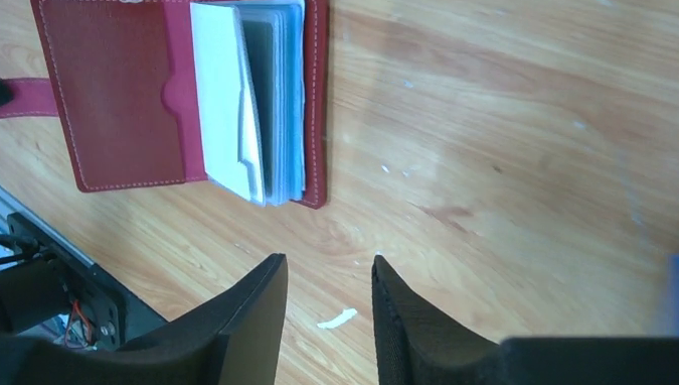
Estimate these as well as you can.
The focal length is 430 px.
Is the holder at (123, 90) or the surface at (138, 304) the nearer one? the holder at (123, 90)
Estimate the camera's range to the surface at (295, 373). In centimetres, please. 28.8 cm
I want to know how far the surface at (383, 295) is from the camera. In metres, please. 0.102 m
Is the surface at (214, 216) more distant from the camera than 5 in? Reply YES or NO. YES
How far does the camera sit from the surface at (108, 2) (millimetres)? 210 mm
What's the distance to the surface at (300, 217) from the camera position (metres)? 0.244 m
